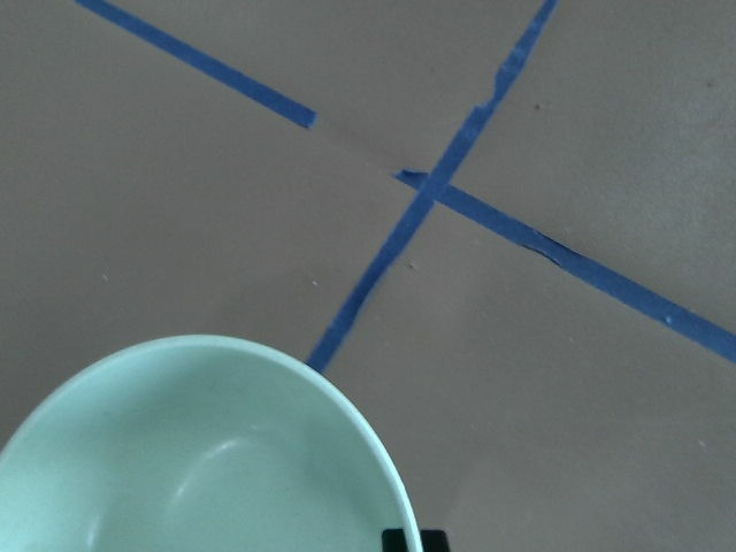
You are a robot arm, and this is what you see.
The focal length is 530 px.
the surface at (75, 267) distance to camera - 276 millimeters
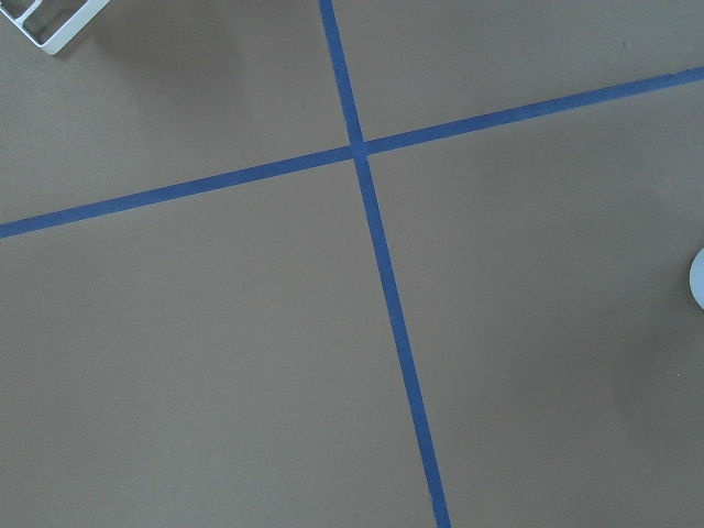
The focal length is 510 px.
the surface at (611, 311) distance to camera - 364 millimeters
